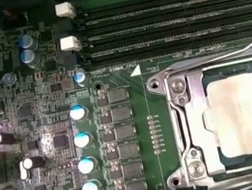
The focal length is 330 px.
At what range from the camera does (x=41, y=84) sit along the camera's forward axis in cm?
19.7

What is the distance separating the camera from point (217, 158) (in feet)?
0.56

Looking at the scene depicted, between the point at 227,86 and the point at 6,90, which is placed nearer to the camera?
the point at 227,86

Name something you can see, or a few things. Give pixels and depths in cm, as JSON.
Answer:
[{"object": "silver cpu cover", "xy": [188, 112], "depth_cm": 17.9}]

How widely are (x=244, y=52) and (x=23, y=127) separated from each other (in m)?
0.13

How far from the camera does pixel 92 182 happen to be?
17.7cm

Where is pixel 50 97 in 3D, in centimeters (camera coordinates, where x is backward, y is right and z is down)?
(-19.6, -4.3, 0.1)

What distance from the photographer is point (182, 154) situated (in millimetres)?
177

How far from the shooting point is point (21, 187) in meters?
0.19

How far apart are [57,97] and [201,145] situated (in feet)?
0.28

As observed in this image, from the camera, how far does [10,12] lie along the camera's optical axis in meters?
0.19

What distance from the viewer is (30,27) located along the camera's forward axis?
8.02 inches

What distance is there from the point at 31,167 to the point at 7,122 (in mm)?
33

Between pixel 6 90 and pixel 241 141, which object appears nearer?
pixel 241 141

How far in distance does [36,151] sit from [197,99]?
0.309 feet

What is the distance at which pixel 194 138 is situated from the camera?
0.18 meters

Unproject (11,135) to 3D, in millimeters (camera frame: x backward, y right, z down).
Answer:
(-193, -63, 22)
